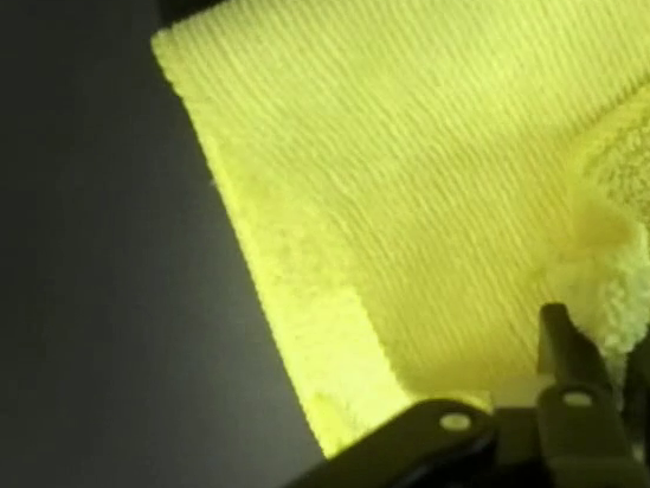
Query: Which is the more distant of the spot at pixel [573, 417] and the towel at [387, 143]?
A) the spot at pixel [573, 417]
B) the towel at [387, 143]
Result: B) the towel at [387, 143]
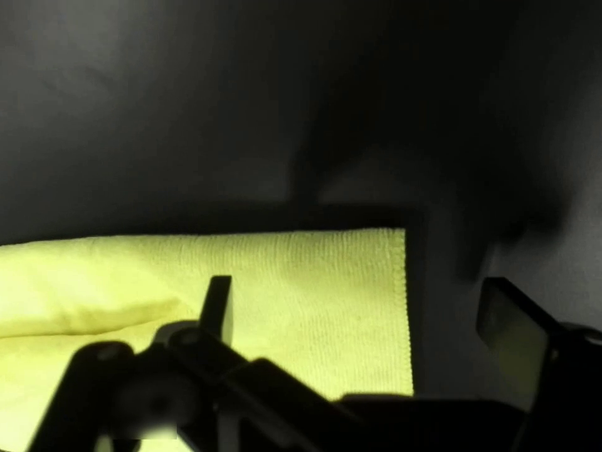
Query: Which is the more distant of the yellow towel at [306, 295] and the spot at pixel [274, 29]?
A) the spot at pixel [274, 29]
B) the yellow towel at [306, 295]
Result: B) the yellow towel at [306, 295]
